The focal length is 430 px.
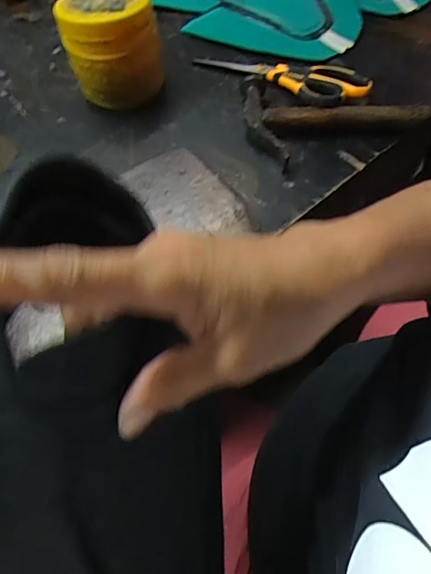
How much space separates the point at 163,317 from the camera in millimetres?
161

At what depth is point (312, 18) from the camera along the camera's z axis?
1.725 ft

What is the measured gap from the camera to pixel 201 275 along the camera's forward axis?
161mm

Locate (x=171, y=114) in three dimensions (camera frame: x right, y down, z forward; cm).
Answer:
(-4.9, -19.3, 47.8)

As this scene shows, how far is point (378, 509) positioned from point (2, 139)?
1.617ft

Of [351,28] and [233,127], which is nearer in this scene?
[233,127]

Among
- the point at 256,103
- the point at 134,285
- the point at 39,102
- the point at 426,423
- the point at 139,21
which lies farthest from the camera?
the point at 39,102

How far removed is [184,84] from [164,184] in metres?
0.17

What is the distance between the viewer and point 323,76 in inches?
18.40

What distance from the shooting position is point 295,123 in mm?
437

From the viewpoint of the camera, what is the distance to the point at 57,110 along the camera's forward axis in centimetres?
48.8

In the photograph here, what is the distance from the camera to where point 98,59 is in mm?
418

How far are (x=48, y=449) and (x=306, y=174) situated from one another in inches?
13.49

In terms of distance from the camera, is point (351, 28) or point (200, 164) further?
point (351, 28)

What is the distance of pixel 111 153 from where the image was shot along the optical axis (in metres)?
0.45

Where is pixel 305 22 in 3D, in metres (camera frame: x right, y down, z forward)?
(0.109, -0.320, 0.517)

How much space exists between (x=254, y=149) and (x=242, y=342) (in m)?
0.32

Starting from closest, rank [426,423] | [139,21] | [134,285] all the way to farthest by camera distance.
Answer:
[134,285] < [426,423] < [139,21]

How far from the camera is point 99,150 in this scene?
0.46 meters

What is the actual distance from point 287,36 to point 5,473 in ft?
1.76

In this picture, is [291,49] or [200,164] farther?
[291,49]

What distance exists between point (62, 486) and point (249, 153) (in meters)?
0.36

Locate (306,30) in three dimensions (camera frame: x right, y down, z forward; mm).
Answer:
(110, -308, 513)
